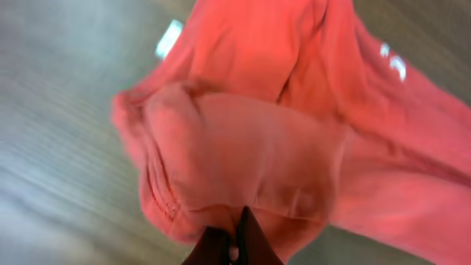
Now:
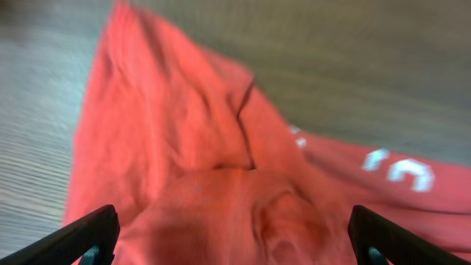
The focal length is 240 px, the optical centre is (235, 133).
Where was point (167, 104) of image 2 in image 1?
out of view
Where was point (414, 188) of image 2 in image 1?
[398, 77]
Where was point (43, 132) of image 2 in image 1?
out of view
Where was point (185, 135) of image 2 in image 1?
out of view
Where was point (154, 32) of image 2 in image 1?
out of view
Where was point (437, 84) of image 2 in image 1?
[435, 20]
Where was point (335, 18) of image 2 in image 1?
out of view
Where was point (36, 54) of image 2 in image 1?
out of view
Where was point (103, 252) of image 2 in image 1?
on the gripper
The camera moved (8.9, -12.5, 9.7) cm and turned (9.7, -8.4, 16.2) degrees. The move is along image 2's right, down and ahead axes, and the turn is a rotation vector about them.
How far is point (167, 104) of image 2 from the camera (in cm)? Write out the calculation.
In image 1: out of view, so can't triangulate
Estimated depth ~ 17.3 cm
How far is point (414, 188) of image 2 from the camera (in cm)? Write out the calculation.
In image 1: (398, 77)
Lens distortion: small
With the camera's turn undone = (398, 77) rotated by (-9.7, 8.4, -16.2) degrees = (427, 63)
Parallax in y = 63 - 188 = -125 px
Pixels from centre = 63 - 133 = -70 px
Depth = (focal length * move down - pixels from centre * move ahead) / parallax = (240 * (-12.5) - (-70) * 9.7) / (-125) = (-3000 - (-679)) / (-125) = -2321 / (-125) = 18.6 cm
